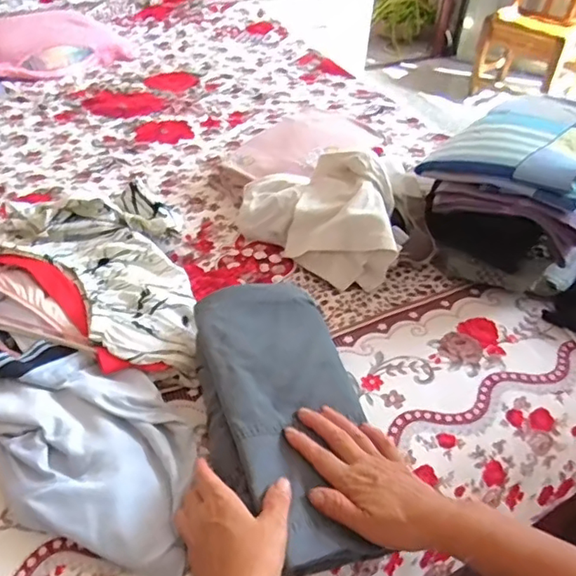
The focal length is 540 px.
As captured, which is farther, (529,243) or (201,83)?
(201,83)

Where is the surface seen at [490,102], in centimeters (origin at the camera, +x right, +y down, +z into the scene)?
(76.8, -69.9, 222.5)

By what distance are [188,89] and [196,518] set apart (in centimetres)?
102.8

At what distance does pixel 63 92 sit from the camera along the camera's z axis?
1.175m

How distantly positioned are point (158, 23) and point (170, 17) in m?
0.048

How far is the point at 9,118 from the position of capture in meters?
1.068

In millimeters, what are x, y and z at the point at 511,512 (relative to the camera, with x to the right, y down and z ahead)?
(219, 222, 537)

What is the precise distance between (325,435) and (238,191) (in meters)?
0.502

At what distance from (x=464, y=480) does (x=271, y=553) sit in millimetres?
236

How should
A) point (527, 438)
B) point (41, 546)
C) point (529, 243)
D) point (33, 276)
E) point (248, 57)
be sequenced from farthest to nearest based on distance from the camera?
point (248, 57), point (529, 243), point (33, 276), point (527, 438), point (41, 546)

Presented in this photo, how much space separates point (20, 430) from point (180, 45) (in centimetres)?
118.4

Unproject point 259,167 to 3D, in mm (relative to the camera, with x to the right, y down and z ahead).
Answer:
(-47, -186, 870)

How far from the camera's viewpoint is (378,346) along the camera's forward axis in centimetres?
63.2

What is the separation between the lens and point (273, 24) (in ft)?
4.961

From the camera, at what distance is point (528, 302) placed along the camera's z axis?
710 mm

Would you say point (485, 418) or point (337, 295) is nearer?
point (485, 418)

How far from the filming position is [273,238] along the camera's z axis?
791mm

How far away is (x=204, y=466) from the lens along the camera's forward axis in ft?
1.447

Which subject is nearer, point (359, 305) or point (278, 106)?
point (359, 305)

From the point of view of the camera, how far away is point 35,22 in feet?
4.397

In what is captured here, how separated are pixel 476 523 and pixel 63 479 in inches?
13.22

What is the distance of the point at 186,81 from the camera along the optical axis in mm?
1273

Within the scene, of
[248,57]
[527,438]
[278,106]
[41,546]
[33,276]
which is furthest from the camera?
[248,57]
